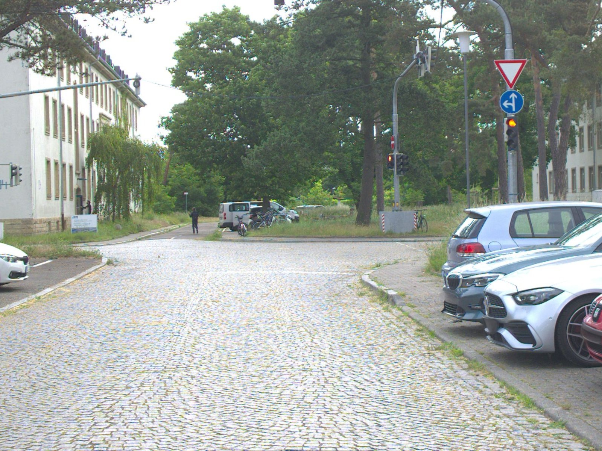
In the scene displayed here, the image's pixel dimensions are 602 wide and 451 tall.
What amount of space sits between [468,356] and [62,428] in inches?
222

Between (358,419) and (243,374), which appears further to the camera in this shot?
(243,374)

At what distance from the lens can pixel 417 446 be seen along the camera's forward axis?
8.06 metres

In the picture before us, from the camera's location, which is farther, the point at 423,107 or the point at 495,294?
the point at 423,107

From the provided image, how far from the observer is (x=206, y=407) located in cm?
954

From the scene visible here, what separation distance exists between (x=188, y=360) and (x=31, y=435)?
394cm

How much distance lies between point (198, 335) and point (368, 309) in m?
4.52

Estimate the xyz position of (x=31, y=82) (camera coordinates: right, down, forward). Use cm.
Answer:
(-1353, -714, 6469)

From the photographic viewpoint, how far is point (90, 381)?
11.0m

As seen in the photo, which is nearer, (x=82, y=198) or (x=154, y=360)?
(x=154, y=360)

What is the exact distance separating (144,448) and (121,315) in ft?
33.5

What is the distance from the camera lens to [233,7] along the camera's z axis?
245ft

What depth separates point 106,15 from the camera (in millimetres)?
33661

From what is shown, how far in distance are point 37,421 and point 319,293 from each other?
41.1 ft

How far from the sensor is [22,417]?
931 centimetres

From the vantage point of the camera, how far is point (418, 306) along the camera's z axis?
1883cm

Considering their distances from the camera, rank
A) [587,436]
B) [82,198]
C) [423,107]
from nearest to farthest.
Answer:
[587,436] < [423,107] < [82,198]

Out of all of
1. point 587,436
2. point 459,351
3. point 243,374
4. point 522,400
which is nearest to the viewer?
point 587,436

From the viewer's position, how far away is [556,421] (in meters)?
9.36

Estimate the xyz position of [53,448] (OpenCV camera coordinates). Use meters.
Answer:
(-1.53, 1.38, 8.01)

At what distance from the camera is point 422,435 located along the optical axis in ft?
28.1

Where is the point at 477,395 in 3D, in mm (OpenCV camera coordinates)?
(1438, 1381, 10511)

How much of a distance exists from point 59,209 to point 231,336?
56137mm
